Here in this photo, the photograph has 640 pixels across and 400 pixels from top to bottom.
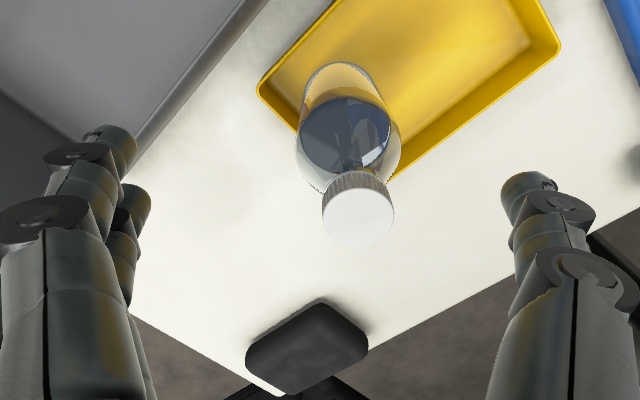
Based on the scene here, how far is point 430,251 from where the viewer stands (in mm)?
470

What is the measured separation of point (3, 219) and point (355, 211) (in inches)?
5.05

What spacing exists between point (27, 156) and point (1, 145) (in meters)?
0.020

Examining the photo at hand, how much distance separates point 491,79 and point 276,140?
0.754ft

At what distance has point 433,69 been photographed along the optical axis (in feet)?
1.125

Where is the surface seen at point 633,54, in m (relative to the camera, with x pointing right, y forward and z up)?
(0.294, 0.321, 0.136)

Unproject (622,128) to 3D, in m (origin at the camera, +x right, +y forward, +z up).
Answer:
(0.332, 0.377, 0.079)

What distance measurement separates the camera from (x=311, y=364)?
20.60 inches

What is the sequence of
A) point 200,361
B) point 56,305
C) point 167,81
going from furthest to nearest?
point 200,361 > point 167,81 > point 56,305

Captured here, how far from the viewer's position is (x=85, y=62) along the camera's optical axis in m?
0.341

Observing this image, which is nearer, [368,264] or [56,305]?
[56,305]

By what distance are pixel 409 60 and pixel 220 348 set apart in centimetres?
52.9

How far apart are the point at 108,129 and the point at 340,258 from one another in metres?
0.391

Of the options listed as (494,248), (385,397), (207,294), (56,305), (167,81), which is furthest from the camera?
(385,397)

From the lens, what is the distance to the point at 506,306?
5.278 ft

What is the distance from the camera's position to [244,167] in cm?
40.5

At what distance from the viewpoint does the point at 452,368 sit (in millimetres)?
1867

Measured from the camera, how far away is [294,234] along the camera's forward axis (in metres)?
0.456

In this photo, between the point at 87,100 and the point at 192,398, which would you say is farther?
the point at 192,398

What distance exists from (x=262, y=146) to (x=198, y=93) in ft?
0.282

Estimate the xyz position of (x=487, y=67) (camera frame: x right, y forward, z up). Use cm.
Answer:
(16.7, 34.2, 13.2)

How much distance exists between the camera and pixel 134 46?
1.094 ft

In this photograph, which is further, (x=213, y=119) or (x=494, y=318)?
(x=494, y=318)
